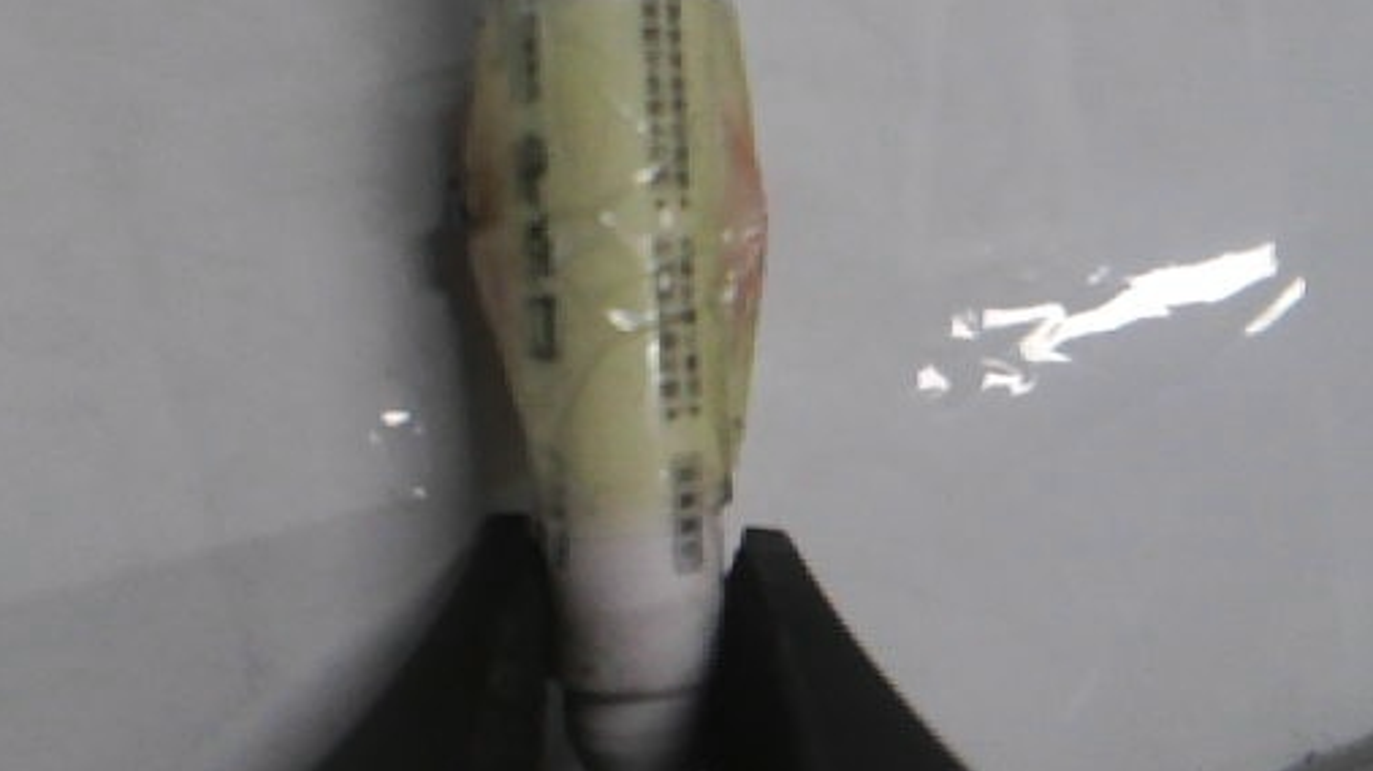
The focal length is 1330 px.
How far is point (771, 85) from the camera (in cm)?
14.3
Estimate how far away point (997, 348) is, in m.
0.15
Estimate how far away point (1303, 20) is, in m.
0.17
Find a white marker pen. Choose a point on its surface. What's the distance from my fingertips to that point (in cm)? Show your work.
Where the fingertips would meet: pixel (634, 625), depth ~ 11.6 cm
White marker pen: pixel (617, 196), depth ~ 9.9 cm
Forward = object depth - fingertip depth = 9.9 - 11.6 = -1.7 cm
Right of the fingertips ~ -0.1 cm
Down from the fingertips ~ -3.7 cm
Straight-line distance = sqrt(forward**2 + right**2 + down**2) = sqrt((-1.7)**2 + (-0.1)**2 + (-3.7)**2) = 4.1 cm
